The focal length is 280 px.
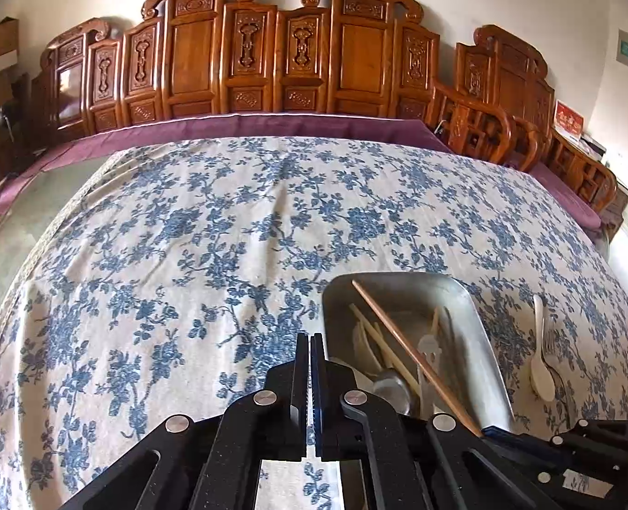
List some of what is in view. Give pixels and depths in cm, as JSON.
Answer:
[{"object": "table", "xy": [173, 257], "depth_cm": 27.8}]

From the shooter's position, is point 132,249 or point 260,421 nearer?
point 260,421

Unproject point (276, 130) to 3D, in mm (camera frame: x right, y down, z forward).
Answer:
(-123, -418, 872)

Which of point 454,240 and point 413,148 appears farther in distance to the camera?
point 413,148

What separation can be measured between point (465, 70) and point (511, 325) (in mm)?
1287

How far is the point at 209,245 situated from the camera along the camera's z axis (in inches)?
11.63

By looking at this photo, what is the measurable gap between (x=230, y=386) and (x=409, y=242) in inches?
9.87

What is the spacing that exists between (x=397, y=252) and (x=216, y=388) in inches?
9.18

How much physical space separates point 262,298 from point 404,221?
213mm

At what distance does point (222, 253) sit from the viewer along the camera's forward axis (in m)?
0.288

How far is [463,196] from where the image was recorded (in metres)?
0.431

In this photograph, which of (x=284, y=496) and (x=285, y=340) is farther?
(x=285, y=340)

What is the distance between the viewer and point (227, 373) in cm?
19.5

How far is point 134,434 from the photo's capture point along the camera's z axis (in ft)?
0.481

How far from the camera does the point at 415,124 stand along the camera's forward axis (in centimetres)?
105.4

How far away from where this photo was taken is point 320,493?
0.136 m

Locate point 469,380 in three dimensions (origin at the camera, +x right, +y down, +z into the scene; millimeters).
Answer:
(125, 98, 184)

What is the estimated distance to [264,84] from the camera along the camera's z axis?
0.985 metres
